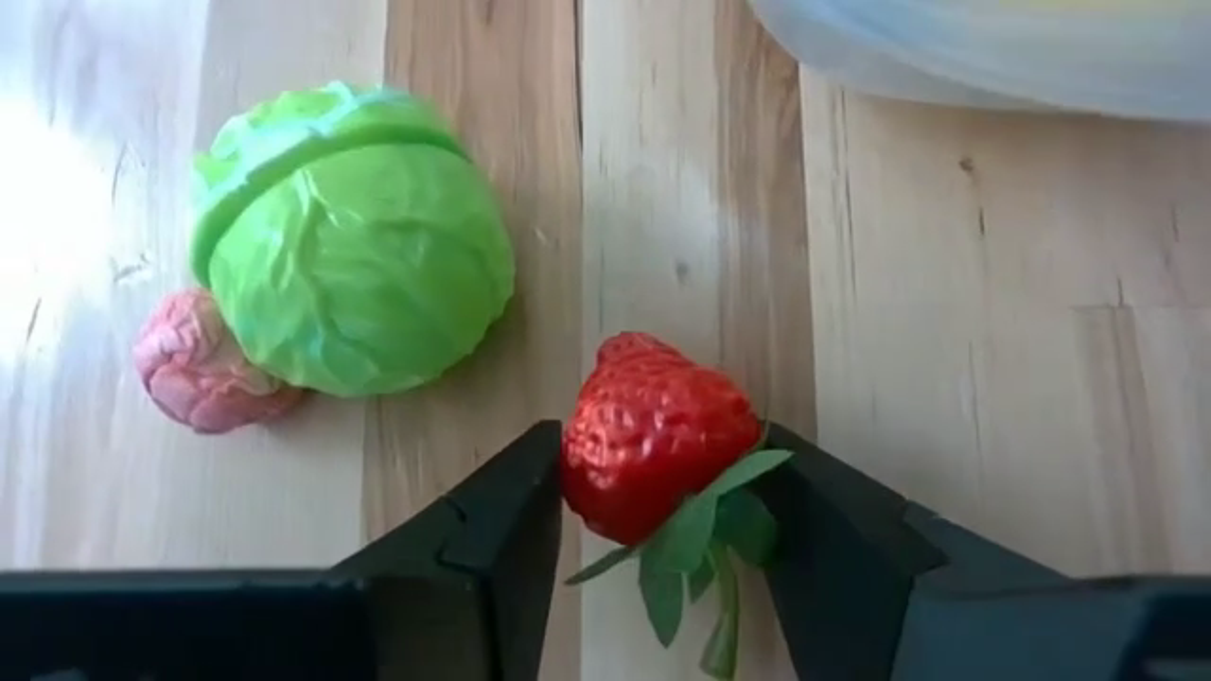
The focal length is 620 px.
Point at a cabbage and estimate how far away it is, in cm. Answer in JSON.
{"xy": [354, 241], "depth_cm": 8.3}
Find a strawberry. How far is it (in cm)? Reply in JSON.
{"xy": [653, 436], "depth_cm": 8.5}
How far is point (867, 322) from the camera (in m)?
0.111
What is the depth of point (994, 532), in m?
0.104
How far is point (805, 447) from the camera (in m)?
0.094
